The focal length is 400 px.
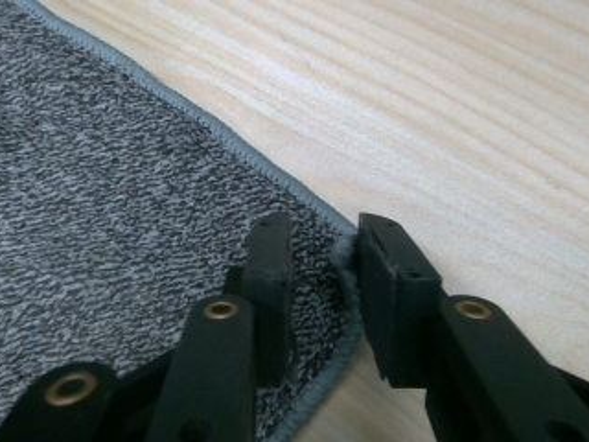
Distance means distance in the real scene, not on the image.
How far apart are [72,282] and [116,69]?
0.211 feet

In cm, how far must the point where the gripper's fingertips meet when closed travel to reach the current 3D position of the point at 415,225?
2.9

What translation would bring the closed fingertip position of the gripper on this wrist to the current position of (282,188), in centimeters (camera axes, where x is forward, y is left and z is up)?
(-1.0, 1.1, 1.7)

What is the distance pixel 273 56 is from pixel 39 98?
7.3 cm

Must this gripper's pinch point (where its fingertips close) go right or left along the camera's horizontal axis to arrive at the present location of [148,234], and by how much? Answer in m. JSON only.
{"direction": "left", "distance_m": 0.044}

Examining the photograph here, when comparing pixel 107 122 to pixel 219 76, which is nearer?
pixel 107 122

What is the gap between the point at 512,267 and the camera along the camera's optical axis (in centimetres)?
11.3

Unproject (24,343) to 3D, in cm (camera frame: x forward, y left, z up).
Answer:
(9.0, 6.2, -2.8)

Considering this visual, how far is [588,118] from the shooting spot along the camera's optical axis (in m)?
0.126

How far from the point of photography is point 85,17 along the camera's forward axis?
14.3 cm

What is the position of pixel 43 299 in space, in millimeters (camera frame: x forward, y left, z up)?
(93, 59, -19)

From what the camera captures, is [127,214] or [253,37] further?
[253,37]

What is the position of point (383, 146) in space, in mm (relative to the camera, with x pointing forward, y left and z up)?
(125, -28, 23)

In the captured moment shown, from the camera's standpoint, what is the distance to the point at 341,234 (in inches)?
3.85

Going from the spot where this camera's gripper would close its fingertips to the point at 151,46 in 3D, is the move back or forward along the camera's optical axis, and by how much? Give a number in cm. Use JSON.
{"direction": "forward", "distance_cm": 2.6}

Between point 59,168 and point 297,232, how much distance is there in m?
0.065

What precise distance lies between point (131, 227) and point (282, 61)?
0.250 ft

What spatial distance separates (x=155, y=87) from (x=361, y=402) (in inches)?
4.09

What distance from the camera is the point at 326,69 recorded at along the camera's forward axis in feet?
0.441

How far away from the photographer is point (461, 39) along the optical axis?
0.136 m

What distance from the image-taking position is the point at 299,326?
9.2 centimetres

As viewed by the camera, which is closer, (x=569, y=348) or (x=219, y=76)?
(x=569, y=348)

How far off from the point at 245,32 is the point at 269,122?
0.037 meters

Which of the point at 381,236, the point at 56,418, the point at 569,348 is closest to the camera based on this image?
the point at 56,418

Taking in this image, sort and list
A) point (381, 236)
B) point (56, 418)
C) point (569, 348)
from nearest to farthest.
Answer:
point (56, 418) < point (381, 236) < point (569, 348)

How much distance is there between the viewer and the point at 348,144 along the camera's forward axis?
12.6 centimetres

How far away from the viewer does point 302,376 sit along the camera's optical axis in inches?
3.48
